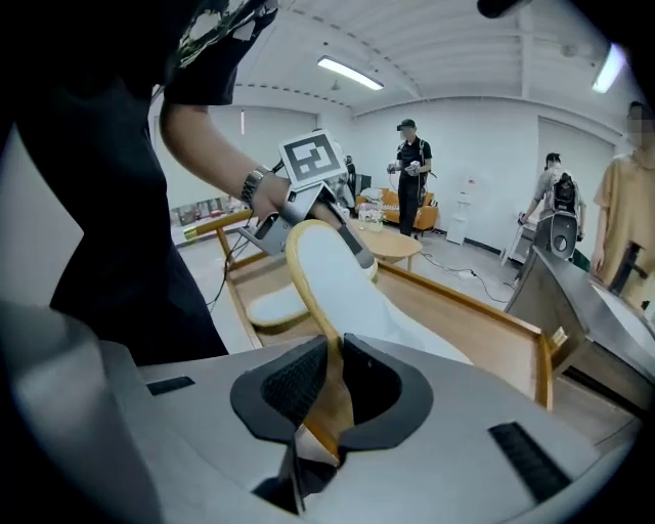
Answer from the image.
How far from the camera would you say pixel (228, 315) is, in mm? ~1118 millimetres
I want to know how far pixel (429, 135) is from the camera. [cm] ~215.5 centimetres
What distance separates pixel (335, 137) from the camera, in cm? ~320.5 centimetres
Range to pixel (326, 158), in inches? ~6.0 inches
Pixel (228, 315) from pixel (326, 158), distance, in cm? ~143.3 centimetres
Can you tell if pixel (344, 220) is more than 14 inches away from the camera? No
